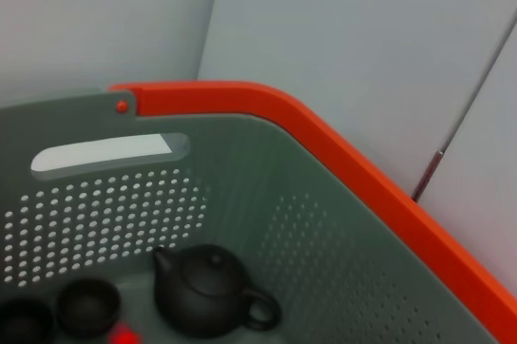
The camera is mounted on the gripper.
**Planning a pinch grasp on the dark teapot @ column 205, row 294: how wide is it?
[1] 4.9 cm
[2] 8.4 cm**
[2] 8.4 cm

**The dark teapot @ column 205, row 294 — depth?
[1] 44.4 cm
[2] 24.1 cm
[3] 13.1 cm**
[1] 44.4 cm

